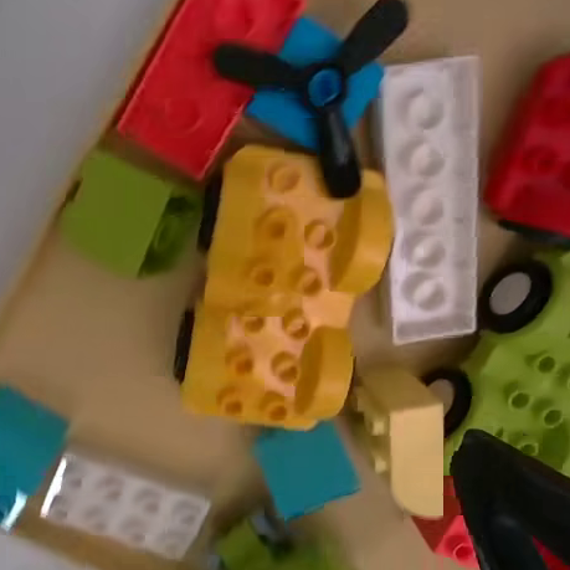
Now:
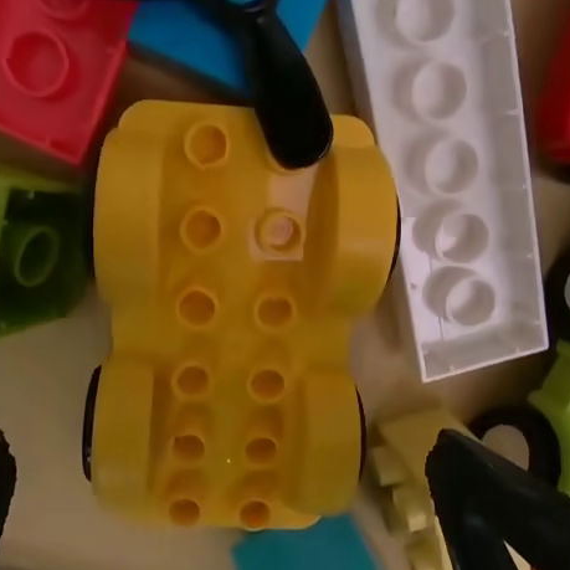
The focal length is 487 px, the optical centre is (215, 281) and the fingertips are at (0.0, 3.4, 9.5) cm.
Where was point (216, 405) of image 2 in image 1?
[265, 341]
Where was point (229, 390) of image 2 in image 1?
[275, 332]
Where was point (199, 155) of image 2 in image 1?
[281, 183]
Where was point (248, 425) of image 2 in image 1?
[283, 356]
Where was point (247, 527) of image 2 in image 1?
[272, 421]
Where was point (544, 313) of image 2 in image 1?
[475, 309]
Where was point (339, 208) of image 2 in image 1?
[360, 227]
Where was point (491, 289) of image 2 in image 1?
[443, 290]
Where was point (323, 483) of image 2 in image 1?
[324, 399]
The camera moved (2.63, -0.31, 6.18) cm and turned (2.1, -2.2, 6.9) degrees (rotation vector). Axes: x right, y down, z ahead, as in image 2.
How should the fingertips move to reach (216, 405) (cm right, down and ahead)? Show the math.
In image 1: (265, 341)
Lens distortion: small
With the camera's turn undone = (265, 341) rotated by (-2.1, 2.2, -6.9) degrees = (292, 352)
Shift in x = 292 − 216 = 76 px
Pixels from centre = 292 − 215 = 77 px
Depth = (focal length × move right − pixels from centre × move ahead) ÷ shift = (487 × 2.63 − 77 × 6.18) ÷ 76 = (1280.81 − 475.86) ÷ 76 = 804.95 ÷ 76 = 10.6 cm
Right of the camera = (x − centre x) × depth ÷ focal length = (216 − 215) × 10.6 ÷ 487 = 0.0 cm
Down from the camera = (y − centre y) × depth ÷ focal length = (405 − 281) × 10.6 ÷ 487 = 2.7 cm
From the fingertips = (right, down, depth) − fingertips = (0.0, 2.7, 10.6) − (0.0, 3.4, 9.5) = (0.0, -0.7, 1.1) cm
Between the fingers? maybe
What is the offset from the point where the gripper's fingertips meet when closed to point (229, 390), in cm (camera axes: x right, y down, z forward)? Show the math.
In image 1: (275, 332)
Lens distortion: small
With the camera's turn undone = (275, 332) rotated by (-2.1, 2.2, -6.9) degrees = (301, 342)
Shift in x = 301 − 229 = 72 px
Pixels from centre = 301 − 215 = 86 px
Depth = (focal length × move right − pixels from centre × move ahead) ÷ shift = (487 × 2.63 − 86 × 6.18) ÷ 72 = (1280.81 − 531.48) ÷ 72 = 749.33 ÷ 72 = 10.4 cm
Right of the camera = (x − centre x) × depth ÷ focal length = (229 − 215) × 10.4 ÷ 487 = 0.3 cm
Down from the camera = (y − centre y) × depth ÷ focal length = (390 − 281) × 10.4 ÷ 487 = 2.3 cm
From the fingertips = (right, down, depth) − fingertips = (0.3, 2.3, 10.4) − (0.0, 3.4, 9.5) = (0.3, -1.1, 0.9) cm
Between the fingers? maybe
